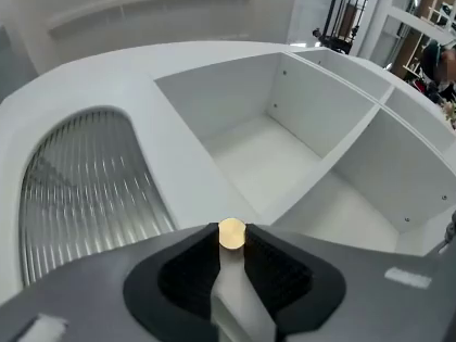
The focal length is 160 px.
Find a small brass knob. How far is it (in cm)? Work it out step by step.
Pixel: (232, 235)
Opposite edges: (232, 218), (232, 250)
Apparent size = 250 - 218 = 32 px
Physical size ≈ 2.3 cm
Distance = focal length * physical size / apparent size = 160 * 2.3 / 32 = 11.5 cm
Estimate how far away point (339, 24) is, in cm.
278.2
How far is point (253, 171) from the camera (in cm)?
44.2
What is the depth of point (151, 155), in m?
0.16
